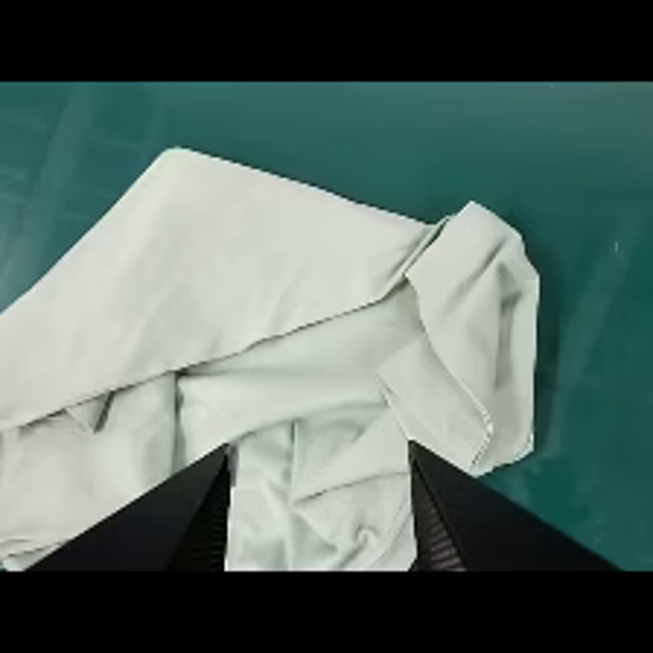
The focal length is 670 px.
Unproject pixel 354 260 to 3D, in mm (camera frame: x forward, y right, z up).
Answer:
(440, 46, 67)

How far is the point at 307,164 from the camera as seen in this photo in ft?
1.54

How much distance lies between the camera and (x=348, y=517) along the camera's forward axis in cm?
41.7

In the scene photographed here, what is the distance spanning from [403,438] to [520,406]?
0.07m

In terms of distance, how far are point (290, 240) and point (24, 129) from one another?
0.867 feet

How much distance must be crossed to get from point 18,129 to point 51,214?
86 millimetres

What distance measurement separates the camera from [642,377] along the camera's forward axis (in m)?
0.38

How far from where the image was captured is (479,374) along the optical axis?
0.40 m

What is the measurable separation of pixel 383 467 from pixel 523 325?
120 millimetres

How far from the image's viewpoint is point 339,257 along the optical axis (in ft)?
1.46

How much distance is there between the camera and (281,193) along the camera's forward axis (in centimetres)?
46.8

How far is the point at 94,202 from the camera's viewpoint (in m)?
0.52

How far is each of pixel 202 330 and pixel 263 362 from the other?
52 mm

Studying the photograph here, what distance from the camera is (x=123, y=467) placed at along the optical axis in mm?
473

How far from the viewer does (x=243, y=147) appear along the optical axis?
1.598 feet

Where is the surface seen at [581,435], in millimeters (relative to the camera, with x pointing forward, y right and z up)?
(385, 171, -42)

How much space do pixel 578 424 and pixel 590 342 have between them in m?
0.05

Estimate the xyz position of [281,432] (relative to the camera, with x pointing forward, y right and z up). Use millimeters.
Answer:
(436, -2, -46)
